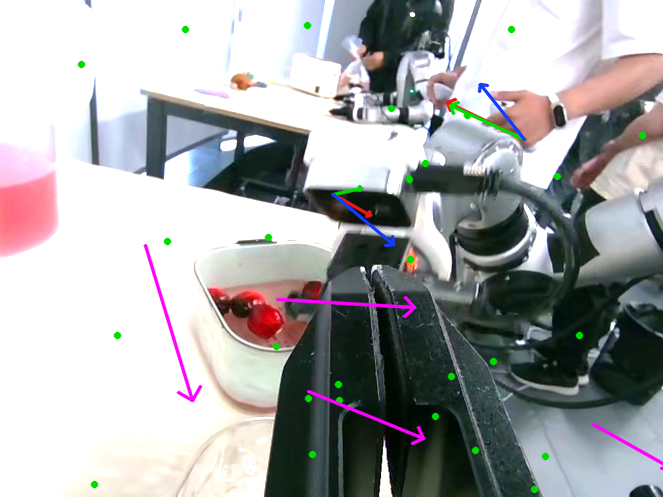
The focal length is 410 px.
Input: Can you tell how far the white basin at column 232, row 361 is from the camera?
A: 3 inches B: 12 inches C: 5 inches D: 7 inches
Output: B
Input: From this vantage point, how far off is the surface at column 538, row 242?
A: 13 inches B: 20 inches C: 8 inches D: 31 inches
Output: A
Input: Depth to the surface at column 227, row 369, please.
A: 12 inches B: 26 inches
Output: A
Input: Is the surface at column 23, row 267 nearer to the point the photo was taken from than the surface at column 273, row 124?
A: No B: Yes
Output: B
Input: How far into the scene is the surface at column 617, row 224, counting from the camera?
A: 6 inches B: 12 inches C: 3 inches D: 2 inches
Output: B
